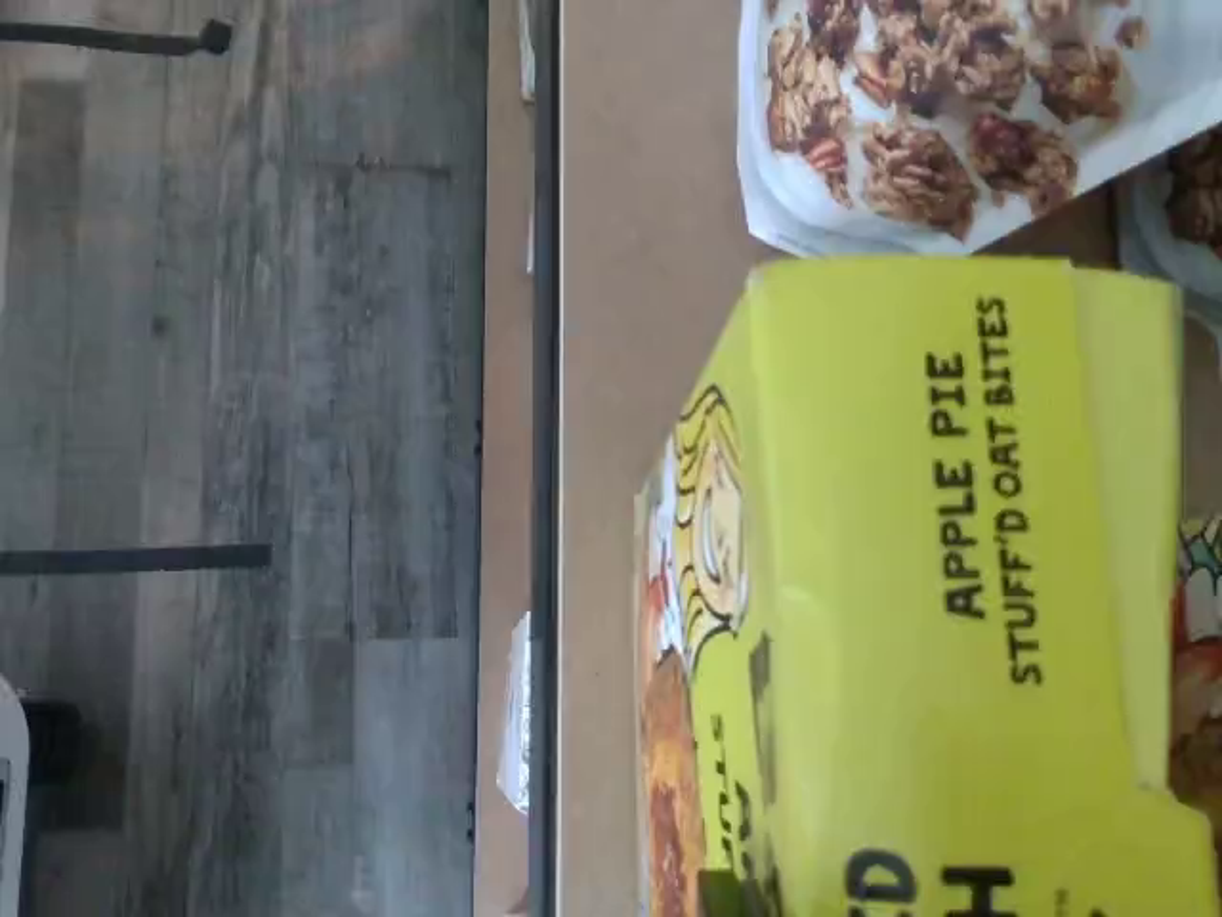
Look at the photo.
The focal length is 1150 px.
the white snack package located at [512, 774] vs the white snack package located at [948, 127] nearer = the white snack package located at [948, 127]
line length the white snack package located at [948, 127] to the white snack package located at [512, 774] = 617 mm
